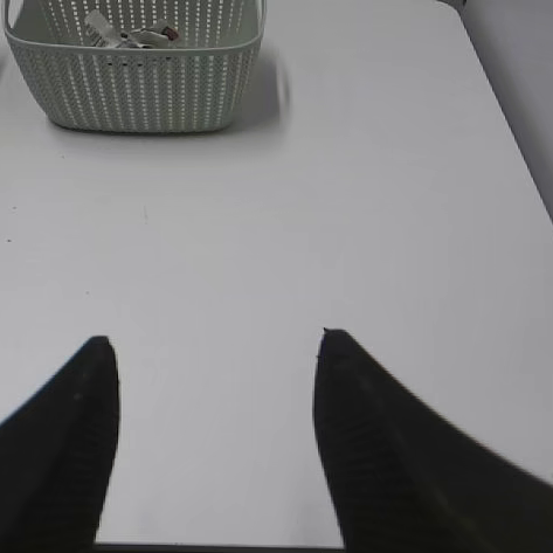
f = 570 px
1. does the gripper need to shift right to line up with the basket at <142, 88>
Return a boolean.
False
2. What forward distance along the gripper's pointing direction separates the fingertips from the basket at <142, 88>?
37.0 centimetres.
